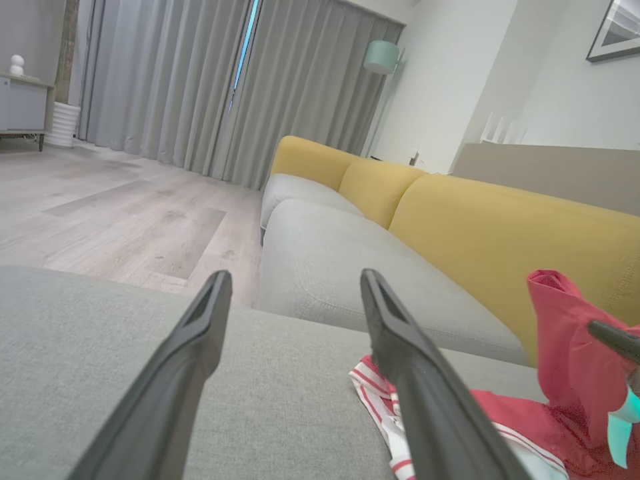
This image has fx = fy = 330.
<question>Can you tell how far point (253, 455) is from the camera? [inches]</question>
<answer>About 8 in</answer>
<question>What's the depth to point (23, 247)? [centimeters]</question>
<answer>About 101 cm</answer>
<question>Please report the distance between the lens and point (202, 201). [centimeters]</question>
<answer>About 239 cm</answer>
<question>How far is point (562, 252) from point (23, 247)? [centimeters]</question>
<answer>About 159 cm</answer>
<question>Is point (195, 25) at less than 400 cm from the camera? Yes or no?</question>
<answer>Yes</answer>
